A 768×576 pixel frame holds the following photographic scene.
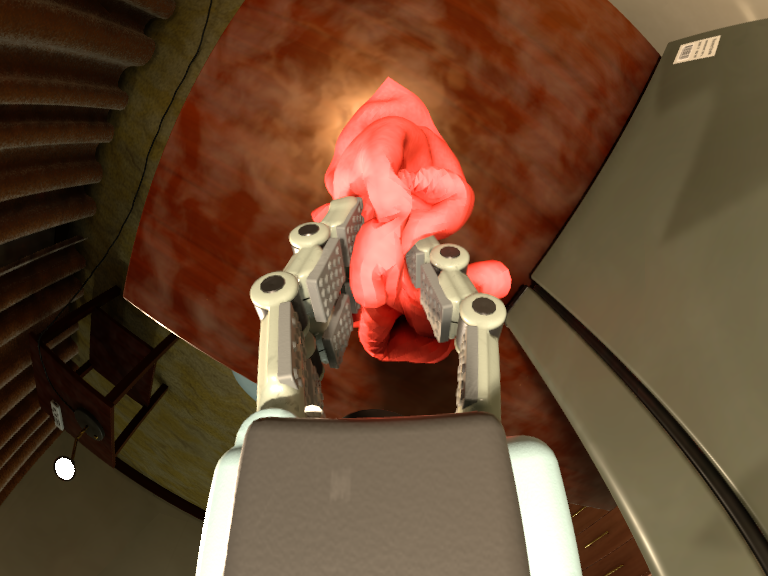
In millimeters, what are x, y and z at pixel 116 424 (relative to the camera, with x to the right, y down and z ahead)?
(-1657, 845, 1470)

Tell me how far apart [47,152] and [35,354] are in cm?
68.9

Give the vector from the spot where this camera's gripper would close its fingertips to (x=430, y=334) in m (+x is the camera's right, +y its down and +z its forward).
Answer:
(0.022, 0.039, 0.007)

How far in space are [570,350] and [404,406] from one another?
8.82 inches

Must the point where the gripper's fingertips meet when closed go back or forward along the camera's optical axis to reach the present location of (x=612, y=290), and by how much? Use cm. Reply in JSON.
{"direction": "forward", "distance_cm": 4.8}

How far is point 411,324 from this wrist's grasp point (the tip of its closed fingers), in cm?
3.6

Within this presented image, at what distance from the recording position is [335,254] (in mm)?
110

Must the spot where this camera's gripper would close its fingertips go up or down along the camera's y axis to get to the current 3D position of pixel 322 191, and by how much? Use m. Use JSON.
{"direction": "up", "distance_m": 0.071}

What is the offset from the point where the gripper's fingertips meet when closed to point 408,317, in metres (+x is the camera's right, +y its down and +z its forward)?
(0.011, 0.030, 0.002)

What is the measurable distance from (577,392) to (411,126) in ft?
0.632

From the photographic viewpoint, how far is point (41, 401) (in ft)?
2.499

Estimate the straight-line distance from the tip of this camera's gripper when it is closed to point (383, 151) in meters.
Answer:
0.042

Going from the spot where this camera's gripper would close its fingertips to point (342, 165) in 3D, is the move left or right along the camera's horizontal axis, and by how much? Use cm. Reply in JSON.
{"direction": "left", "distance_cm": 2.1}

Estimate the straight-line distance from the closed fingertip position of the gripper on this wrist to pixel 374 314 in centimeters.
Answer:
2.9

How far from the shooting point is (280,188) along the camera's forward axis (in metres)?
0.291

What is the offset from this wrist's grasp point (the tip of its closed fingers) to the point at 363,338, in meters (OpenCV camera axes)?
(-0.009, 0.040, 0.002)

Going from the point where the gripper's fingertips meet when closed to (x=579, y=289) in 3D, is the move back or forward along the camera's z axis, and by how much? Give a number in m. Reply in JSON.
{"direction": "forward", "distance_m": 0.082}

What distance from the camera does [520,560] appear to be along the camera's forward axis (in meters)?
0.022

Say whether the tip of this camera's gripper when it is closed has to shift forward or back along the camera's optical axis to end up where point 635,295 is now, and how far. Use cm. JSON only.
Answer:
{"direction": "forward", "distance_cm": 2.6}

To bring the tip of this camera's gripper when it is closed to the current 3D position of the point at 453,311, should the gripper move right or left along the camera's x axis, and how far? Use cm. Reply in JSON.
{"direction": "right", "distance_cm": 2.3}
